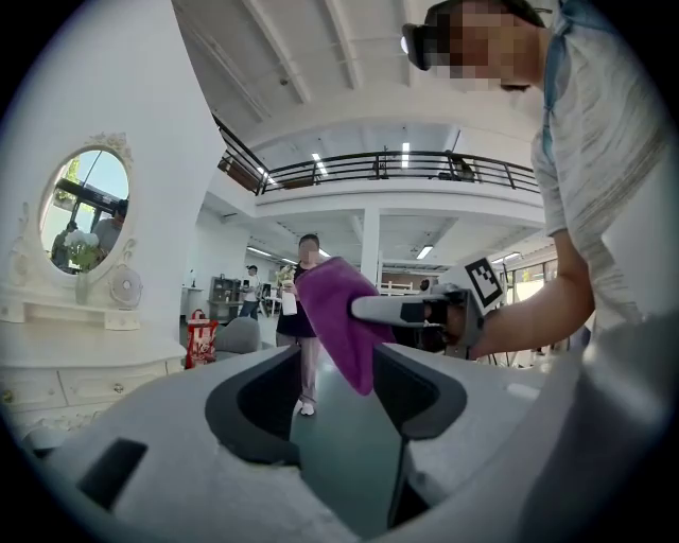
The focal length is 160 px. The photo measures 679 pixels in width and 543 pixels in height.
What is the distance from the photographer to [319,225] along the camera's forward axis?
11.946 feet

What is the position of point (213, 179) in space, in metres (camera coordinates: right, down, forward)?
(-2.033, -1.421, 2.010)

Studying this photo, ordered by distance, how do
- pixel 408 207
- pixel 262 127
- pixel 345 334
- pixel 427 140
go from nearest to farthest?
pixel 345 334
pixel 408 207
pixel 427 140
pixel 262 127

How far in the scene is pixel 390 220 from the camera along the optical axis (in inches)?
121.22

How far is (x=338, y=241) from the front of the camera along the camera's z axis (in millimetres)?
4383

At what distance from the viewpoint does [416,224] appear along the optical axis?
304.5 cm

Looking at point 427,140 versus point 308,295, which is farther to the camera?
point 427,140

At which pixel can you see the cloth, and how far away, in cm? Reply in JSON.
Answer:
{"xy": [346, 317], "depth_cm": 15.8}

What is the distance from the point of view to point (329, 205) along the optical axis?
2.517 meters

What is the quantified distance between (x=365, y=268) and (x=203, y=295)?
140.32 inches

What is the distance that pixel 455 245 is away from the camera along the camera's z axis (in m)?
3.491

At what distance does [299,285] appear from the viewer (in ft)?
0.570

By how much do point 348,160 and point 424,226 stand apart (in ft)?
6.671

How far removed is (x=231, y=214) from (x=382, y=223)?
3525 millimetres

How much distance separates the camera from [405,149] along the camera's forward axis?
3.029 metres

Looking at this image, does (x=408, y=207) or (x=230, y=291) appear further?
(x=230, y=291)

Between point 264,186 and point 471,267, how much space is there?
12.993ft

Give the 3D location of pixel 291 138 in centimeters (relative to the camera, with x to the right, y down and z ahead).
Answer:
(-115.2, -307.5, 312.9)
